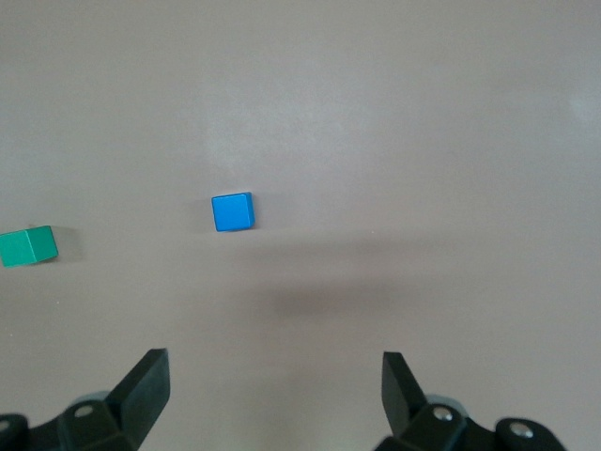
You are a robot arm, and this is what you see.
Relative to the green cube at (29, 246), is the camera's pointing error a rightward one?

yes

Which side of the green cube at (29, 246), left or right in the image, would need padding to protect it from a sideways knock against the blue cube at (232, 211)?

right

